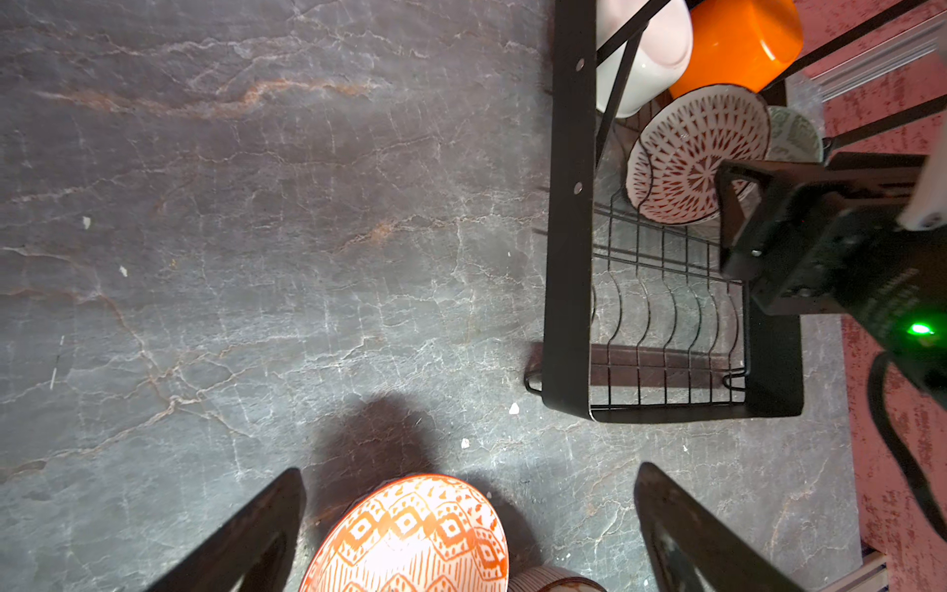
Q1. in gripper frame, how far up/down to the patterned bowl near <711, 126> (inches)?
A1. Up by 3.1 in

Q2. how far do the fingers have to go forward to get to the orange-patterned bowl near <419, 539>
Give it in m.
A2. 0.074 m

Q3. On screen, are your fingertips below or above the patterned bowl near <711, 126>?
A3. Below

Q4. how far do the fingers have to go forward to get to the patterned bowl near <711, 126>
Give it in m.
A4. 0.270 m

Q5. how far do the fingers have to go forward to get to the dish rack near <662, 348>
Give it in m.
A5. 0.229 m

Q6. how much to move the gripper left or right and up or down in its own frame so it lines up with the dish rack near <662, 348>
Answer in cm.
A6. Right by 20.9 cm; down by 12.0 cm

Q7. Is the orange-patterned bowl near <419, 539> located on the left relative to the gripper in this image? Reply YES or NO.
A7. YES

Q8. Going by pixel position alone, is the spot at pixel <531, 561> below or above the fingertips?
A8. Below

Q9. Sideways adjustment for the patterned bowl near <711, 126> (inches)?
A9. Right by 8.8 in

